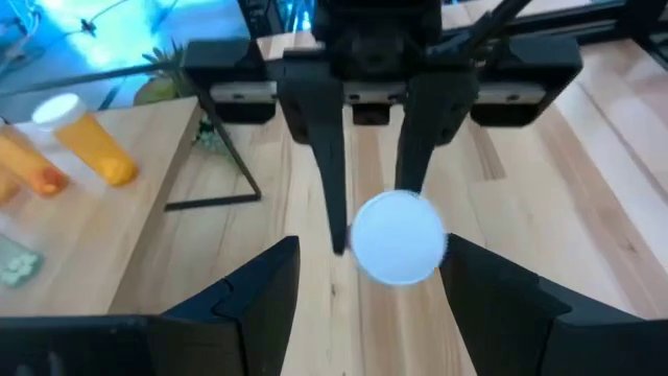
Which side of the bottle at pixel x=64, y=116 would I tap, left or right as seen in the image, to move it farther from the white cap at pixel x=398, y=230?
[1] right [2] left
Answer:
1
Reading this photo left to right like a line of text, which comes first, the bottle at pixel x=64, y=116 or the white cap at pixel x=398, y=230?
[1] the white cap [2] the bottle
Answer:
2
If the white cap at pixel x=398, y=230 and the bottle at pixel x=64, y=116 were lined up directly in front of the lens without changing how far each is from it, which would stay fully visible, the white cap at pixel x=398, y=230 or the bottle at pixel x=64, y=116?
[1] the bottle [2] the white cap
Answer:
2
